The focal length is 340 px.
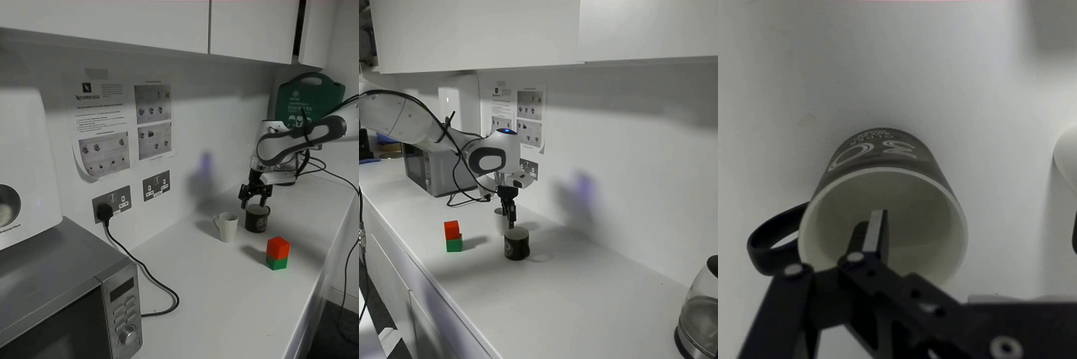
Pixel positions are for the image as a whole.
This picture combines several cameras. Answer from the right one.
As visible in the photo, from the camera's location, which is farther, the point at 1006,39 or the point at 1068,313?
the point at 1006,39

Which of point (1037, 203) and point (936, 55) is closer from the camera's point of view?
point (936, 55)

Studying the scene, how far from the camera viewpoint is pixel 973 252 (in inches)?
11.50

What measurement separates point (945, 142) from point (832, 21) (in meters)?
0.113

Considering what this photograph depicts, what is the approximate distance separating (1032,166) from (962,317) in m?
0.211

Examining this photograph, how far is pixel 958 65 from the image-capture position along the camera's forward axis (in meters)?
0.235

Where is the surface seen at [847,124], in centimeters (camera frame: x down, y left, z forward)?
(-4.0, 3.6, 24.7)

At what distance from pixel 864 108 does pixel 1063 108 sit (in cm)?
14.7

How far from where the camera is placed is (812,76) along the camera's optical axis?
0.234 metres

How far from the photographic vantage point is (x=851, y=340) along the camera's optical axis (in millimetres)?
321

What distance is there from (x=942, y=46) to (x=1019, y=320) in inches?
7.68

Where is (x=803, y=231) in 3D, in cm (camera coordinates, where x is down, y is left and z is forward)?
(2.6, 4.7, 17.6)

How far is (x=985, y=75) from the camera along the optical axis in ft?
0.783

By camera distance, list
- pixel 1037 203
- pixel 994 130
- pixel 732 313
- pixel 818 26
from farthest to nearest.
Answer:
pixel 732 313, pixel 1037 203, pixel 994 130, pixel 818 26

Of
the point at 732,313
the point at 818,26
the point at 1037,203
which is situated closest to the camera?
the point at 818,26

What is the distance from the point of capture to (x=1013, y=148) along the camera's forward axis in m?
0.259

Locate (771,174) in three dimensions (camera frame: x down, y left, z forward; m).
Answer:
(-0.004, 0.093, 0.258)

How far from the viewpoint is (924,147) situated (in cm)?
24.1

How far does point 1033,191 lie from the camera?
0.273m

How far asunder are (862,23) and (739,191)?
0.497 feet

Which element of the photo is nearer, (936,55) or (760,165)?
(936,55)

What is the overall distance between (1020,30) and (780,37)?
160mm

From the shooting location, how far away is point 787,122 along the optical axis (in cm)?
24.5
